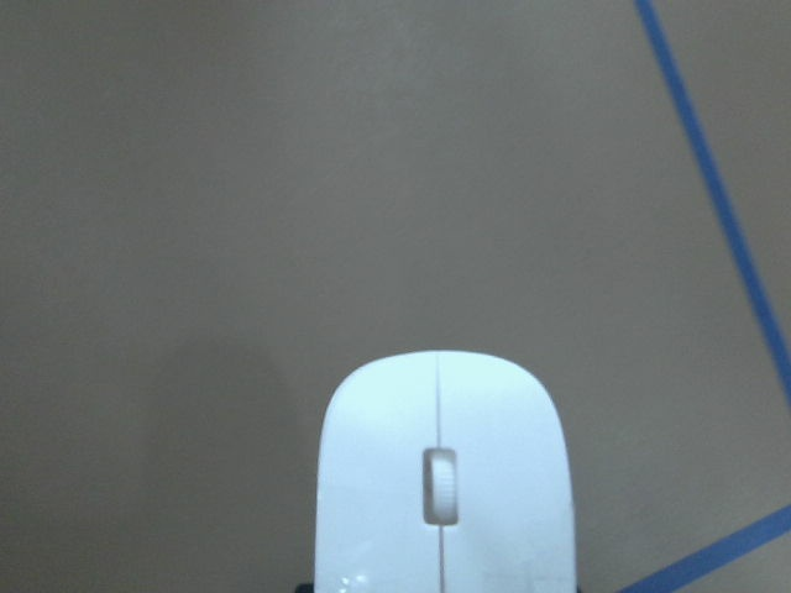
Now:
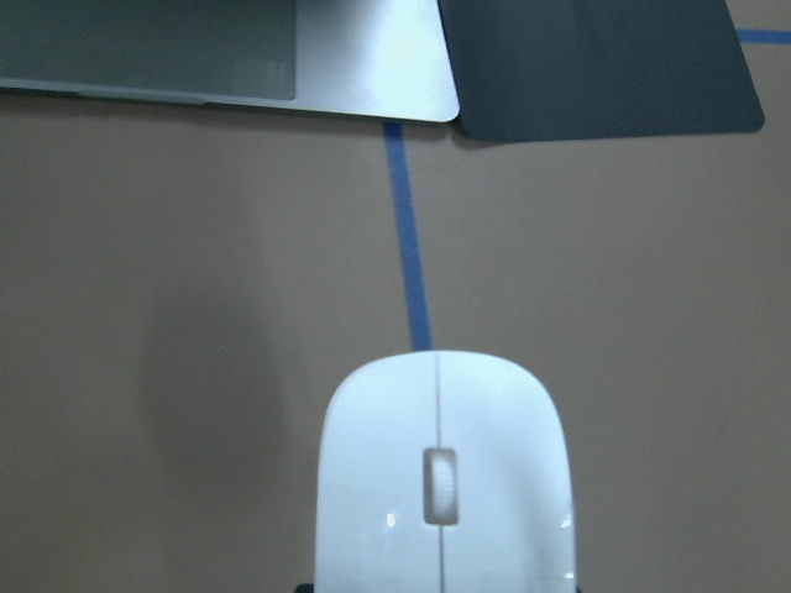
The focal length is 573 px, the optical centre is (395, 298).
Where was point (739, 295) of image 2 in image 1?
out of view
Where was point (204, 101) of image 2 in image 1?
out of view
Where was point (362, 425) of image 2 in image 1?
moved
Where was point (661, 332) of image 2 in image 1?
out of view
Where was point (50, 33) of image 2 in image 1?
out of view
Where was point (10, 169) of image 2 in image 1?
out of view
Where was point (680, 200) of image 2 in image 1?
out of view
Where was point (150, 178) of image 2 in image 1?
out of view
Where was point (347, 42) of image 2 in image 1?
out of view
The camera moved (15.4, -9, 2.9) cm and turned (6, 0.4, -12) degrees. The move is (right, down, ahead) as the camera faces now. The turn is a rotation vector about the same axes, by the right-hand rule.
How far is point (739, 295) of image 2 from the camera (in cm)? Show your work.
Same point in image 1: out of view, so can't triangulate
Depth ≈ 31.7 cm
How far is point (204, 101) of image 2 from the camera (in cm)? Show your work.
Same point in image 1: out of view, so can't triangulate
Depth ≈ 26.7 cm
